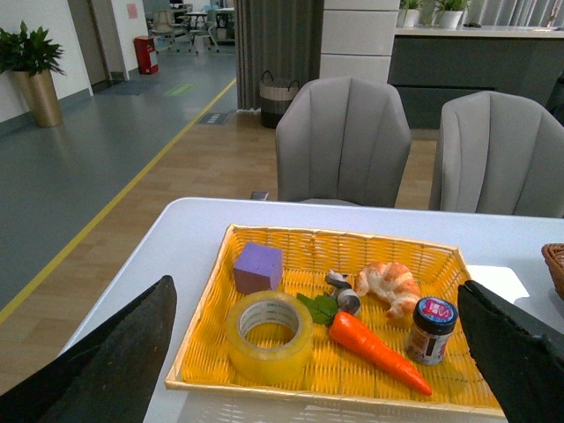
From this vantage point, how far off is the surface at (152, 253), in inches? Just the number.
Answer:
27
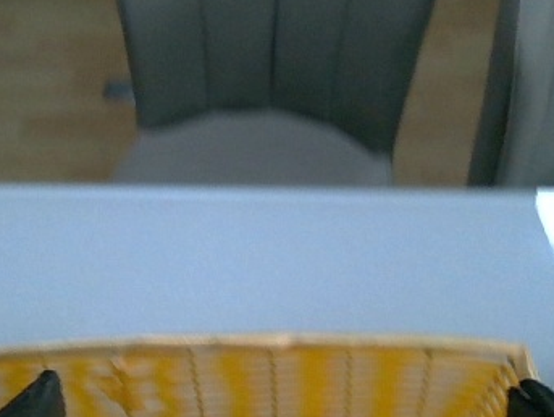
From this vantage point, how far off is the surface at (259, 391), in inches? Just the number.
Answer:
15
